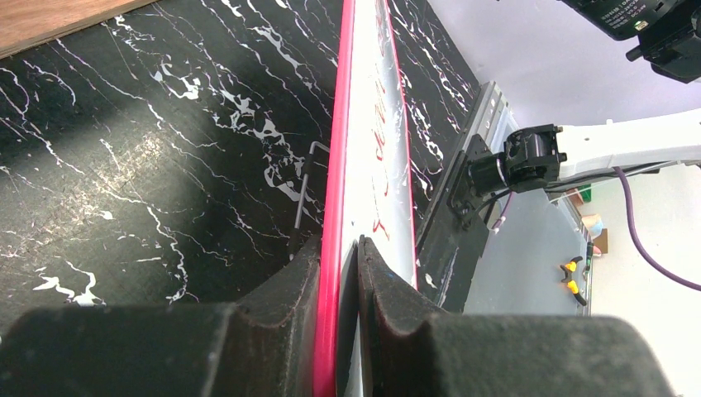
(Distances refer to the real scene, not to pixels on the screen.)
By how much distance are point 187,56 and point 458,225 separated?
0.441 m

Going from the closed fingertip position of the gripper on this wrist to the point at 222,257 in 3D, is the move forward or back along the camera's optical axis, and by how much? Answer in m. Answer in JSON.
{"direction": "forward", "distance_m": 0.165}

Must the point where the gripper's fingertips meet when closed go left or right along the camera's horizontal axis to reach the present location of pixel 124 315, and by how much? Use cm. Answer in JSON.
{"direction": "left", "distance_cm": 1.8}

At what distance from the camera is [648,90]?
2.255 feet

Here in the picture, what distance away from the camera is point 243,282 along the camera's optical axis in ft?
1.054

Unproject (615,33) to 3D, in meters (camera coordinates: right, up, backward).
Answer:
(0.228, 0.142, -0.296)

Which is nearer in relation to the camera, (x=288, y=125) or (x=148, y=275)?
(x=148, y=275)

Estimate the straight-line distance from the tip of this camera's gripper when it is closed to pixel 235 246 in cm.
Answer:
20.1

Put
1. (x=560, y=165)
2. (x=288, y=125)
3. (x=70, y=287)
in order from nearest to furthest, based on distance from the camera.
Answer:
(x=70, y=287), (x=288, y=125), (x=560, y=165)

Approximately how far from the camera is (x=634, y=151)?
0.471 meters

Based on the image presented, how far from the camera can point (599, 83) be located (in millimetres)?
713

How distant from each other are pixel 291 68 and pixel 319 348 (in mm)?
377

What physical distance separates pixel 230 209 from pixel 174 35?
0.171 m

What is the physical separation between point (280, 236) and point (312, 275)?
264mm

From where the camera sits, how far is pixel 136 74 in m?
0.301

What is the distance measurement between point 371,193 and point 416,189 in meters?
0.350

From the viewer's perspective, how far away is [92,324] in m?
0.033

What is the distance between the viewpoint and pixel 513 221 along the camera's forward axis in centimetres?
70.9

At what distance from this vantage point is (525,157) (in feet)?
1.703

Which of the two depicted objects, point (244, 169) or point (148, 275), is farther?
point (244, 169)

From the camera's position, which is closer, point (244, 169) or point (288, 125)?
point (244, 169)

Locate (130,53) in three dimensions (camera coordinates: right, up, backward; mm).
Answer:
(-183, 127, -301)

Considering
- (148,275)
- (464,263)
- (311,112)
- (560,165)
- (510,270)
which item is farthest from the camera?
(510,270)

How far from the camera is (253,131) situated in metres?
0.363

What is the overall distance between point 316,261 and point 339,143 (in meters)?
0.051

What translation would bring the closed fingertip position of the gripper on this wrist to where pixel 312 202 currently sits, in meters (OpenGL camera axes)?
(-0.033, 0.018, -0.243)

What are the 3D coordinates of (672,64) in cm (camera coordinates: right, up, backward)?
(27.8, 11.6, -29.9)
